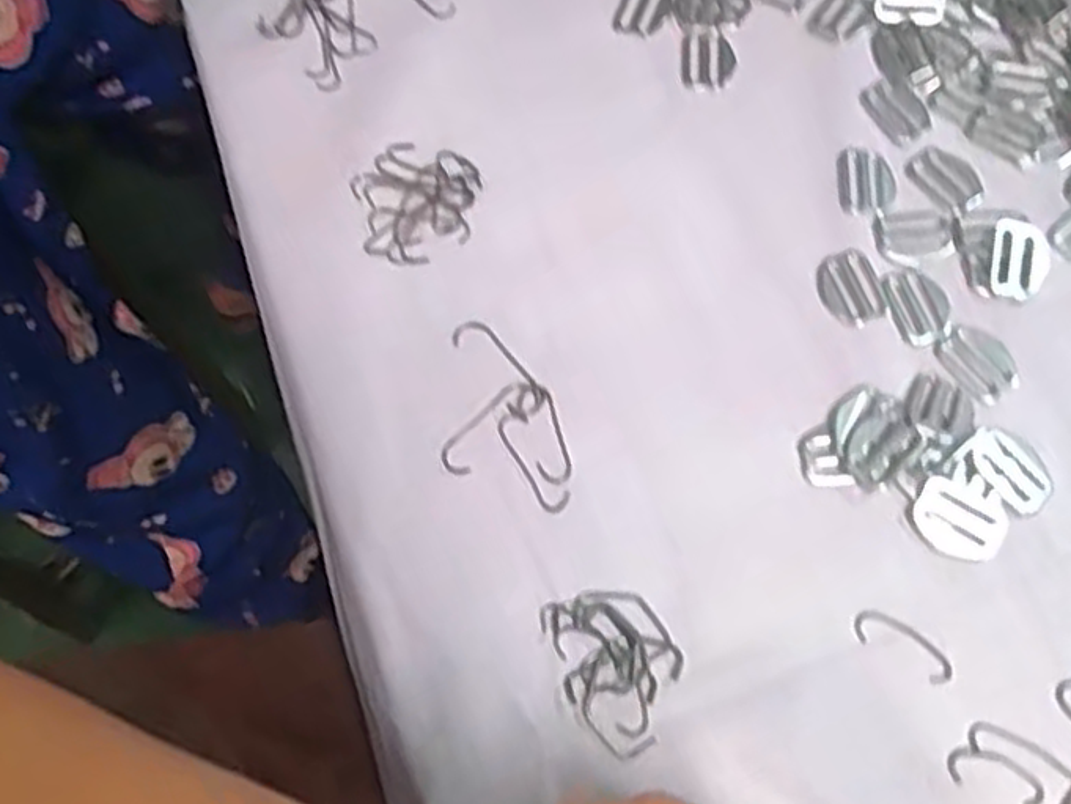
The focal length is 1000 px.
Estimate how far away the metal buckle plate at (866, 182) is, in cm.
43.0
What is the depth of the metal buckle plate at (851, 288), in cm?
41.1
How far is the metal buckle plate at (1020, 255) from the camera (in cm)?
42.0
